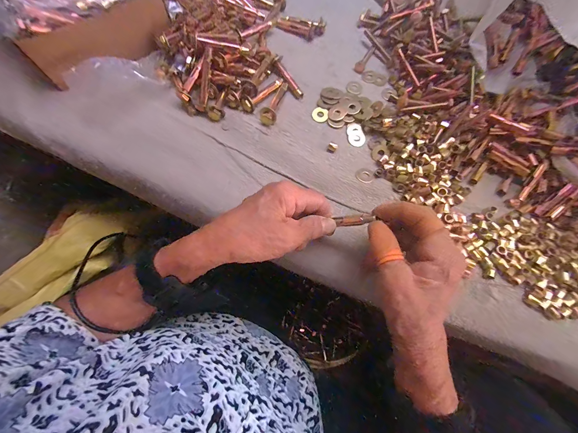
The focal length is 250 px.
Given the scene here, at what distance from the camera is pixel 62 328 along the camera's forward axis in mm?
205

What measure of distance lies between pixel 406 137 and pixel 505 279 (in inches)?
7.25

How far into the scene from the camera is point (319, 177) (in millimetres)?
287

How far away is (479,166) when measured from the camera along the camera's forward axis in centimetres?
30.2

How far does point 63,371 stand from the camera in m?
0.172

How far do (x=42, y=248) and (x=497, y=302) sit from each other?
2.010ft

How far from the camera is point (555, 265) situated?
0.860 feet

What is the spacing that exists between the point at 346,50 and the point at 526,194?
0.954ft

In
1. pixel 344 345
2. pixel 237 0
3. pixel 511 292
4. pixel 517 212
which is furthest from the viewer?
pixel 344 345

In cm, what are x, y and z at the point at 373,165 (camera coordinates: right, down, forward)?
(10.0, -6.1, 30.1)

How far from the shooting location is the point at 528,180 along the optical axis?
289 millimetres

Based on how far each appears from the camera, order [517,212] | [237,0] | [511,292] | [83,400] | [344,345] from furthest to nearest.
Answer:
[344,345] → [237,0] → [517,212] → [511,292] → [83,400]

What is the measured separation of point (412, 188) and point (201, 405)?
0.284 meters

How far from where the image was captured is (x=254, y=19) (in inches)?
13.79

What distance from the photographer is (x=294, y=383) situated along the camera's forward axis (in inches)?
10.97

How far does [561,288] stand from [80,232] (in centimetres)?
63.0

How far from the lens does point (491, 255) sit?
0.266m

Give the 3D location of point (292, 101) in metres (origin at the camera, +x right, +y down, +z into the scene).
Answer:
(0.005, -0.145, 0.320)

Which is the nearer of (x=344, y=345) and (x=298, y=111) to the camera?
(x=298, y=111)

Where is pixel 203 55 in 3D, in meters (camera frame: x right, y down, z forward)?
(-0.095, -0.180, 0.283)

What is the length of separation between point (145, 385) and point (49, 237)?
0.364 metres

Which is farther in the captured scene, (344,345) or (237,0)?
(344,345)
